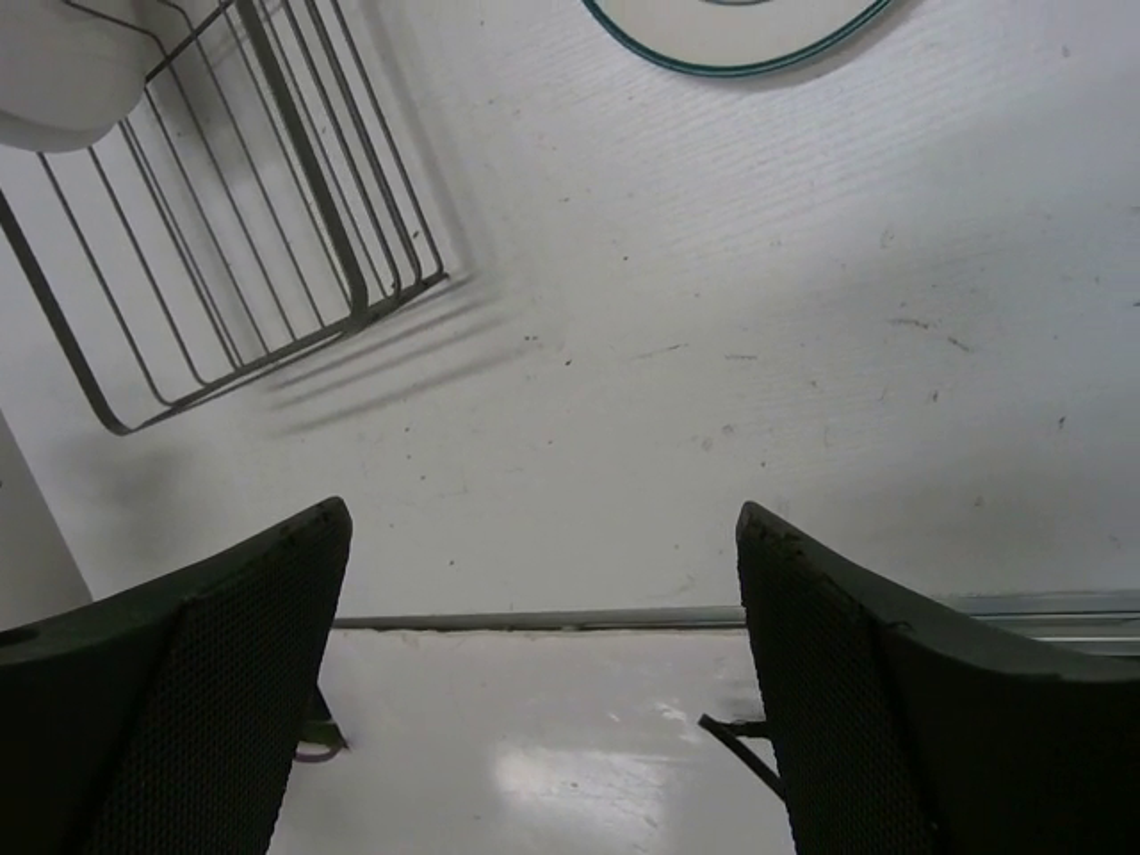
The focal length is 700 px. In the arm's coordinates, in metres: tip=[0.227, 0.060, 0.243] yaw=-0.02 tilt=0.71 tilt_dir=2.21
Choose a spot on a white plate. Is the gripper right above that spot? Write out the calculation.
White plate: at (699, 36)
Going straight down, the gripper lands at: (776, 331)
Error right in the picture ≈ -0.047 m
Error up in the picture ≈ 0.132 m
Picture right, in the arm's axes = (cos(yaw), sin(yaw)) = (cos(-0.02), sin(-0.02)) = (1.000, -0.020)
Picture up, in the arm's axes = (-sin(yaw), cos(yaw)) = (0.020, 1.000)
Move = error right × picture right + error up × picture up = -0.047 × (1.000, -0.020) + 0.132 × (0.020, 1.000) = (-0.044, 0.133) m
Goal = tip + move = (0.227, 0.060) + (-0.044, 0.133) = (0.183, 0.193) m
Distance to move = √((-0.044)² + 0.133²) = 0.140 m
Lined up (within 0.02 m)? 0.140 ≥ 0.02, so no
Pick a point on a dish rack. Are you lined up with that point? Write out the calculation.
Dish rack: at (243, 223)
Going straight down, the gripper lands at: (776, 331)
Error right in the picture ≈ -0.369 m
Error up in the picture ≈ 0.041 m
Picture right, in the arm's axes = (cos(yaw), sin(yaw)) = (cos(-0.02), sin(-0.02)) = (1.000, -0.020)
Picture up, in the arm's axes = (-sin(yaw), cos(yaw)) = (0.020, 1.000)
Move = error right × picture right + error up × picture up = -0.369 × (1.000, -0.020) + 0.041 × (0.020, 1.000) = (-0.368, 0.048) m
Goal = tip + move = (0.227, 0.060) + (-0.368, 0.048) = (-0.141, 0.108) m
Distance to move = √((-0.368)² + 0.048²) = 0.371 m
Lined up (within 0.02 m)? 0.371 ≥ 0.02, so no
